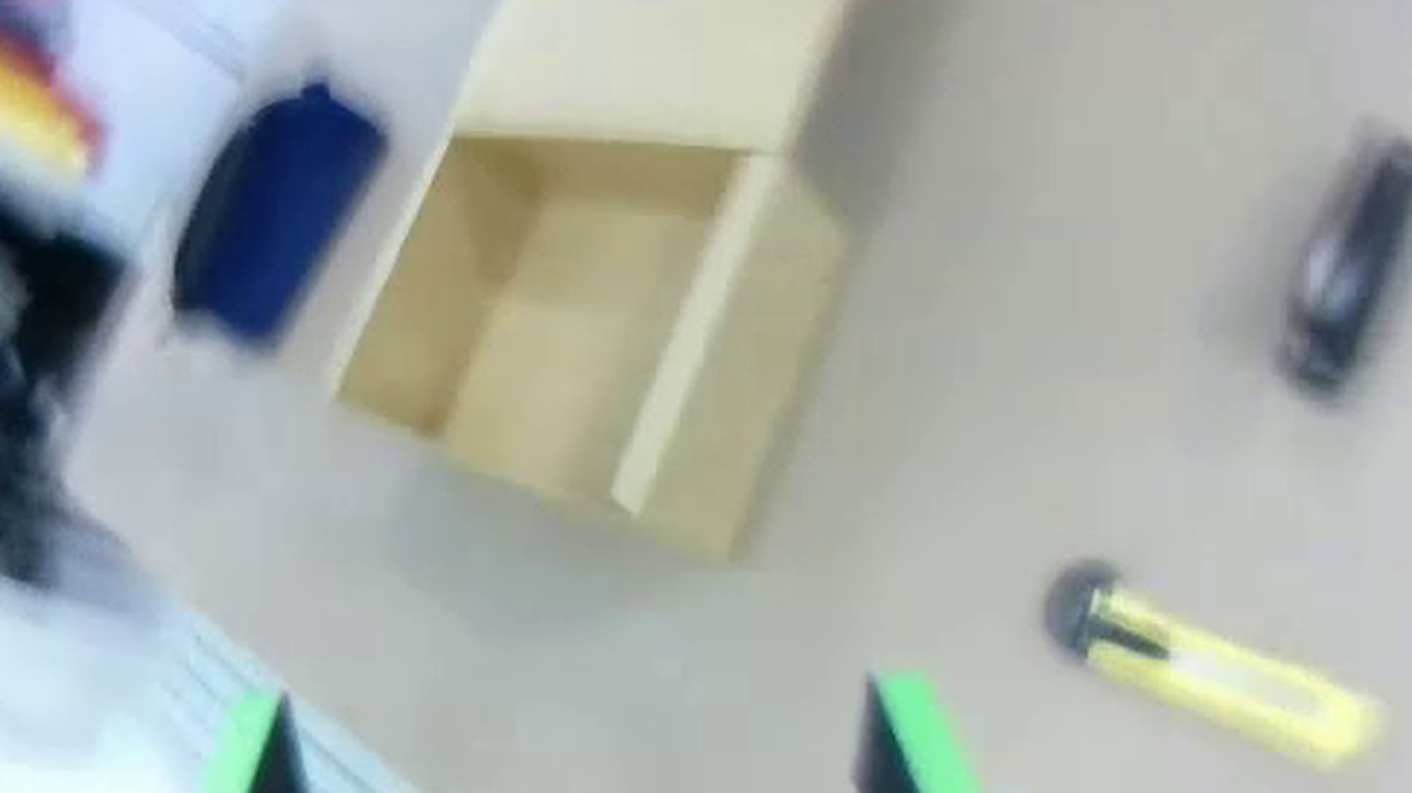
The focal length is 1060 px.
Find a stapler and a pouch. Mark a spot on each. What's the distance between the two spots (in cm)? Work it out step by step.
Stapler: pixel (1349, 263), depth ≈ 32.7 cm
Pouch: pixel (275, 205), depth ≈ 77.9 cm
Difference across the image ≈ 53.2 cm
Depth difference = 77.9 - 32.7 = 45.2 cm
Straight-line distance = sqrt(difference across the image^2 + depth difference^2) = sqrt(53.2^2 + 45.2^2) = 69.8 cm
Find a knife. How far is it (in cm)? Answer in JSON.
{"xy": [1223, 672], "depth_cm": 35.1}
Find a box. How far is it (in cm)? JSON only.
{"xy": [611, 307], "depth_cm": 61.1}
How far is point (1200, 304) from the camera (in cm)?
40.9
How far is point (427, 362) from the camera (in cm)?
64.6
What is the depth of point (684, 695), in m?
0.50
